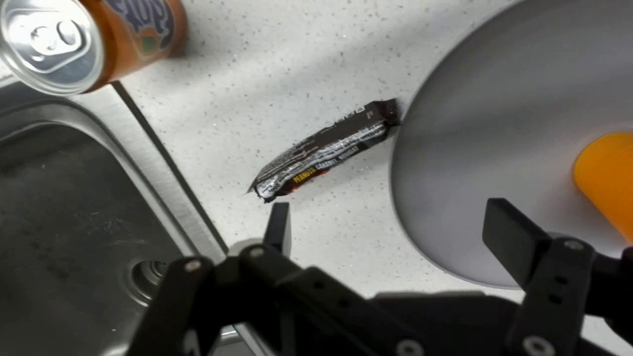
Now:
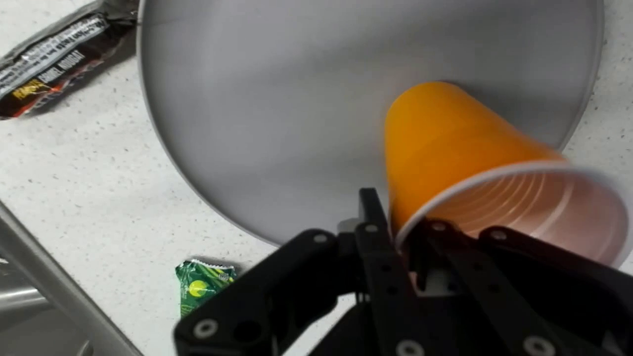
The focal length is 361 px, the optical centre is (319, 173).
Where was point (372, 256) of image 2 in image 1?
on the gripper
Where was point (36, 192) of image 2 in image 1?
hidden
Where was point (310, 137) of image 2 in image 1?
[505, 192]
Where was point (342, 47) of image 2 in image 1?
[543, 124]
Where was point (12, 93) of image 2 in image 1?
[292, 178]
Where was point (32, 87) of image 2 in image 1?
[307, 173]
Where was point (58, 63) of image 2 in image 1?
[339, 156]
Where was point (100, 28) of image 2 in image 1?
[382, 131]
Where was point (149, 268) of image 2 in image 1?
hidden
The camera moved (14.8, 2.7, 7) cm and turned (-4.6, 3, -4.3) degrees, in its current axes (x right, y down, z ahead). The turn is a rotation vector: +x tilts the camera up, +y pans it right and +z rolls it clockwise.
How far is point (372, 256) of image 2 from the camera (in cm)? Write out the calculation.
Match in image 1: it moves with the camera, so can't triangulate
Depth by eye ~ 10.2 cm
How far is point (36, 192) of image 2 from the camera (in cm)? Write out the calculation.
Match in image 1: hidden, so can't triangulate
Depth by eye ~ 28.6 cm
